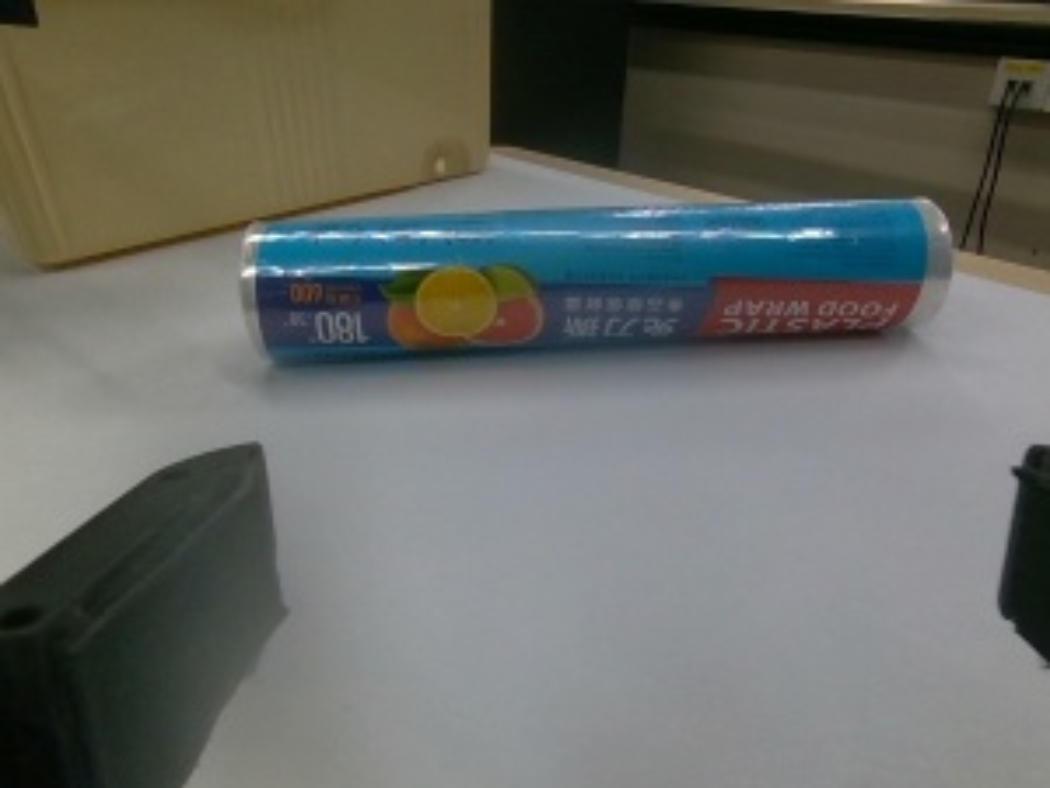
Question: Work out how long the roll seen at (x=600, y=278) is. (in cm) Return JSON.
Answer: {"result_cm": 30.1}

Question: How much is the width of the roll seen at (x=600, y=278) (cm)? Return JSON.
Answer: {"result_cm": 5.9}

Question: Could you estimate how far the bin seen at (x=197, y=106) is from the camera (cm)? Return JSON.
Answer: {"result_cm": 43.2}

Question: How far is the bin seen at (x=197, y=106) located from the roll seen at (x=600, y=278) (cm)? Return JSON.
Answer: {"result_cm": 27.8}

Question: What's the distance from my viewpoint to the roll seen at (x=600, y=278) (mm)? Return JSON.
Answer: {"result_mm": 320}

